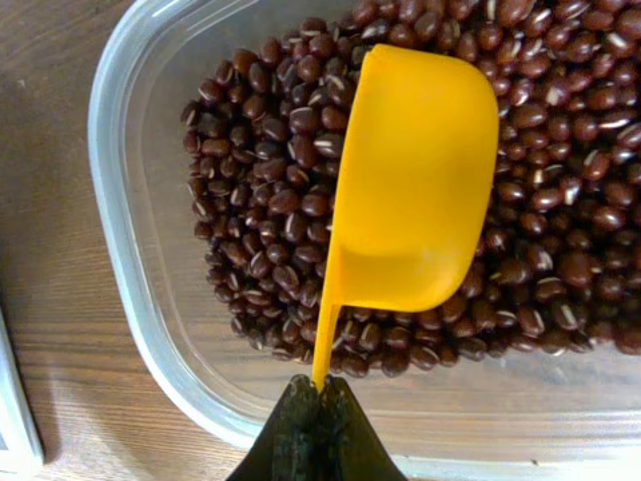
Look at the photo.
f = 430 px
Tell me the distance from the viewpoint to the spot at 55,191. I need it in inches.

9.4 inches or so.

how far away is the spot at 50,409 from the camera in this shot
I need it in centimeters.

26.9 centimeters, roughly.

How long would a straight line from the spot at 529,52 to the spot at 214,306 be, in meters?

They're about 0.159 meters apart.

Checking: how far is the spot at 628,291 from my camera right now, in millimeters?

100 millimeters.

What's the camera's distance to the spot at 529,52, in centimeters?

That's 10.3 centimeters.

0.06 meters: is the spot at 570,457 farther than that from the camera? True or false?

true

